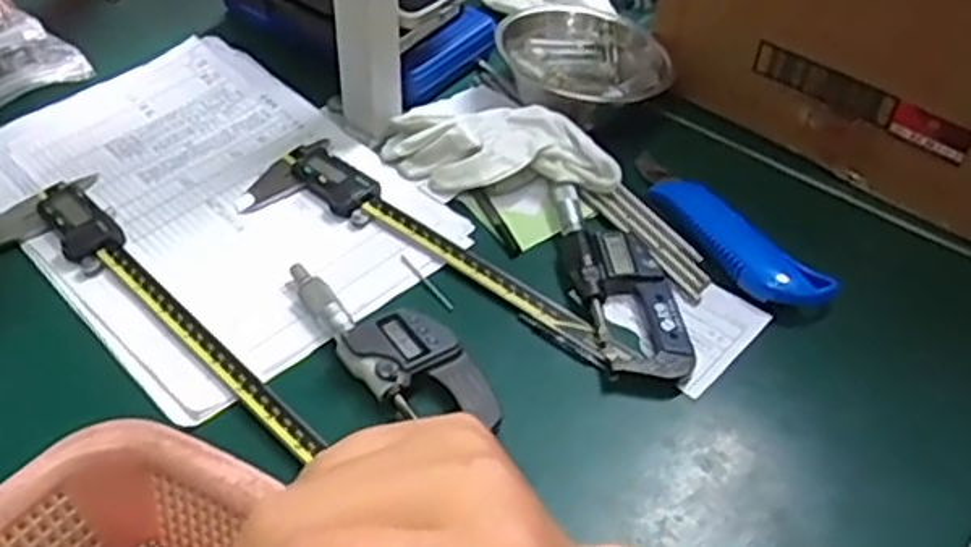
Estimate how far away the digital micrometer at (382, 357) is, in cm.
51.7
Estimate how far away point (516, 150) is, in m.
0.59
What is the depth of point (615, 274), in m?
0.55
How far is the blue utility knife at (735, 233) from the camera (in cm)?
59.2
